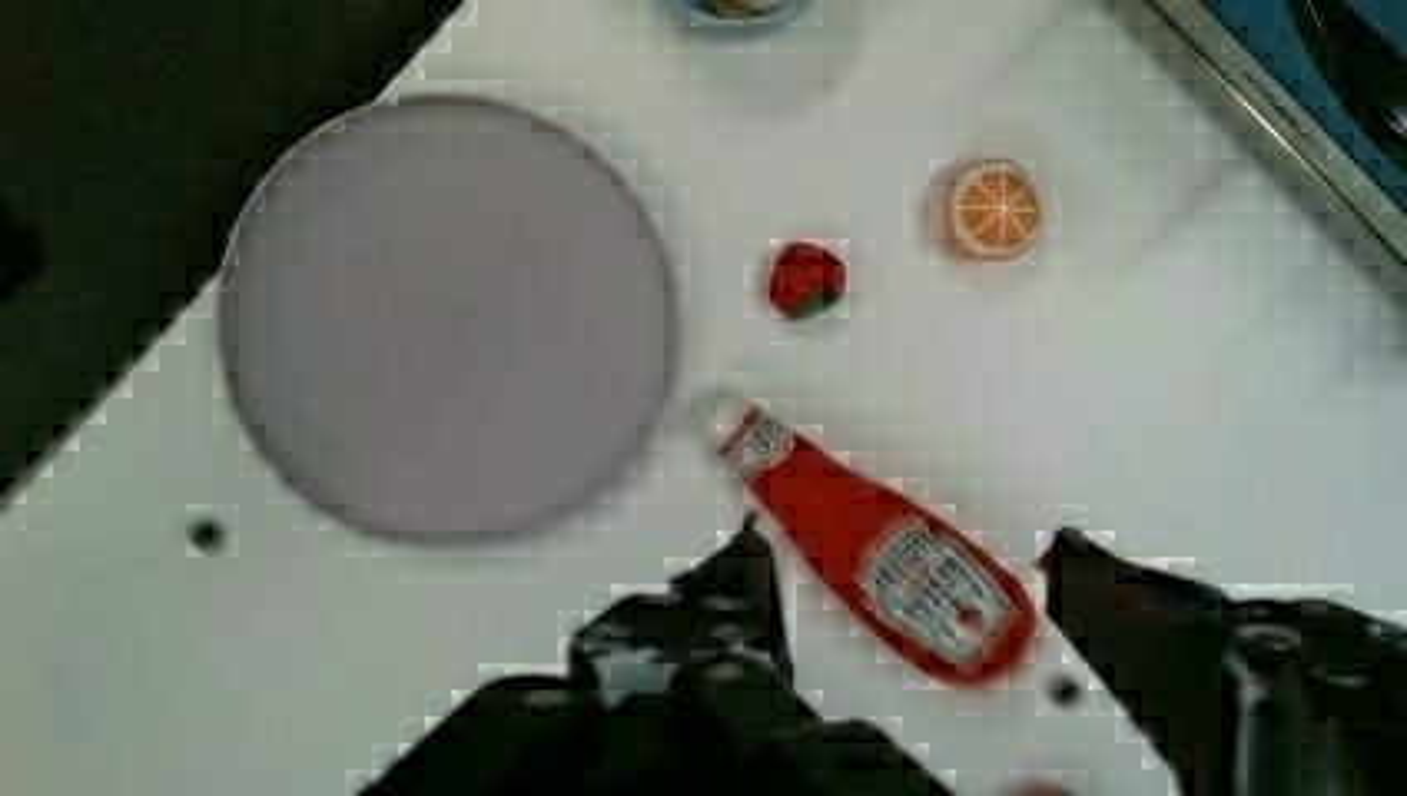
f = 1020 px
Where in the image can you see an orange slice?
(993, 207)
